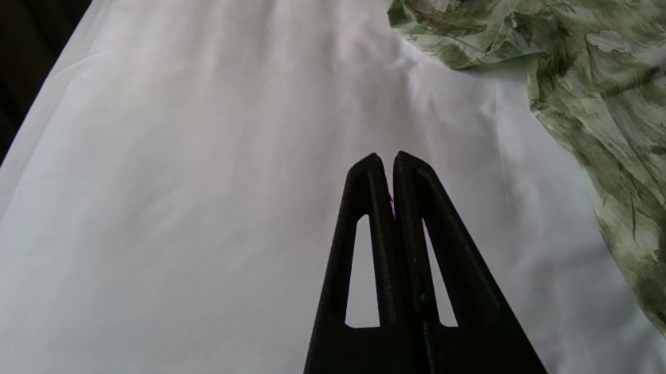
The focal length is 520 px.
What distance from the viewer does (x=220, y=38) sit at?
1.636 feet

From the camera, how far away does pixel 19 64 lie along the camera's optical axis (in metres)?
1.334

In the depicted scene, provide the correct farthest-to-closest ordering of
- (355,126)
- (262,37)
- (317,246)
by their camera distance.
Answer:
1. (262,37)
2. (355,126)
3. (317,246)

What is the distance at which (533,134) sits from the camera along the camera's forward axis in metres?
0.399

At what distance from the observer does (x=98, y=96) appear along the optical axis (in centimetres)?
43.3

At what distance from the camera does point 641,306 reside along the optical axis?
11.24 inches

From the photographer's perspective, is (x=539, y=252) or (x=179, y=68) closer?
(x=539, y=252)

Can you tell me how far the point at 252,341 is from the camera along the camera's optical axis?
11.52 inches

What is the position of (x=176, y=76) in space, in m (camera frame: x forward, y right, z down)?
(0.454, -0.135, -0.096)

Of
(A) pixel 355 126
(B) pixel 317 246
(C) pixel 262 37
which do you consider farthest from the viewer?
(C) pixel 262 37

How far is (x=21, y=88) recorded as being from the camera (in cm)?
138.8

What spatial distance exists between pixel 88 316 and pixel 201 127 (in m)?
0.169

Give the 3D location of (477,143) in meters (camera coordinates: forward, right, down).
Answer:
(0.398, 0.111, -0.033)

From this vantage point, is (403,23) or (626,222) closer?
(626,222)

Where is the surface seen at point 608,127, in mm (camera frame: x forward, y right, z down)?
(366, 196, -42)

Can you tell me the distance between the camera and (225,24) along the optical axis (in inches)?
20.29

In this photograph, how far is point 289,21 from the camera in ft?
1.720

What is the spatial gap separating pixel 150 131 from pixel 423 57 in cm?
24.6

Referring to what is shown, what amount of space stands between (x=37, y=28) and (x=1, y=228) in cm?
122.9

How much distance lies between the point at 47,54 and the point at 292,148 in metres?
1.238

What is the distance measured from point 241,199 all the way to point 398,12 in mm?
251

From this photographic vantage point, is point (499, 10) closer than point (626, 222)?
No

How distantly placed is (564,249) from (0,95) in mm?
1427
